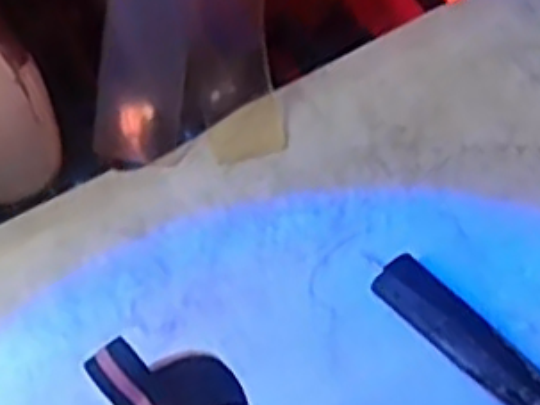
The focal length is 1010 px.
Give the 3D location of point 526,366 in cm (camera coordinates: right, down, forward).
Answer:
(12.6, 8.0, 48.5)

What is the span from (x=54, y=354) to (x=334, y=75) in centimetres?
23.5

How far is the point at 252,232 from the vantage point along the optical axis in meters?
0.561

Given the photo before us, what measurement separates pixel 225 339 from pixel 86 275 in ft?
0.289

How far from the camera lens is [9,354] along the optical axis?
1.735 feet

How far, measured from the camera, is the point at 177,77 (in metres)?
0.569

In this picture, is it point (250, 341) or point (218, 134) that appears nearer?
point (250, 341)

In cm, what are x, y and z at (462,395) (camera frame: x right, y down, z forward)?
(9.5, 9.5, 49.0)

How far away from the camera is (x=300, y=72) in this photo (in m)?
0.682

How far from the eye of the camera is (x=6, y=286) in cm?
55.7

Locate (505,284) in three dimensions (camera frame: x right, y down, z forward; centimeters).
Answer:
(12.6, 4.4, 53.0)

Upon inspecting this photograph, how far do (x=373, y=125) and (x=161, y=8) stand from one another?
14.4 cm

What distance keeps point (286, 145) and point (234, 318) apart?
0.116m

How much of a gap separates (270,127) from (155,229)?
9.1 centimetres

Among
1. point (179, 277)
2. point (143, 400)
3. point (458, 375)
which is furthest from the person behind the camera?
point (179, 277)

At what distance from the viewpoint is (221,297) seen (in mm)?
539

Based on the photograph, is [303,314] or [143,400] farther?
[303,314]

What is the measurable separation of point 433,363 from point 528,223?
0.102 metres

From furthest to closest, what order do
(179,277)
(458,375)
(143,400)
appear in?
(179,277) > (458,375) > (143,400)

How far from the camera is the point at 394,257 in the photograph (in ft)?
1.760

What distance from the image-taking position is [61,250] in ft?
1.868

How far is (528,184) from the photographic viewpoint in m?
0.564
